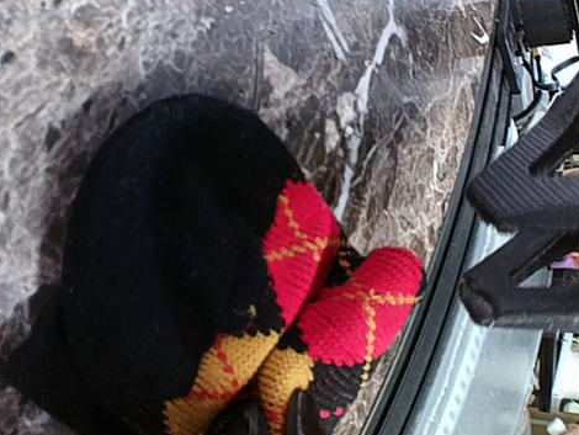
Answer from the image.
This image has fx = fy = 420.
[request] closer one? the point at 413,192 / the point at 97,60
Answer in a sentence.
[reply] The nearer one is the point at 97,60.
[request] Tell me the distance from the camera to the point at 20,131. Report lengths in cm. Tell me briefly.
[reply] 6.4 cm from the camera.
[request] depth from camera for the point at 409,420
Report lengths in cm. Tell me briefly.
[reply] 19.8 cm or so.
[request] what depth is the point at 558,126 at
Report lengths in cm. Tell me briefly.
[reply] Maybe 9.0 cm.
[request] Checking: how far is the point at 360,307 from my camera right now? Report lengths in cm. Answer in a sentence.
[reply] It's about 9.7 cm away.
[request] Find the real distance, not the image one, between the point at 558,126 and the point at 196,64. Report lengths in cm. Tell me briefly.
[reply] Estimated: 9.1 cm.
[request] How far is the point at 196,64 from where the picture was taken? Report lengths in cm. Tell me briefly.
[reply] Looks like 9.4 cm.
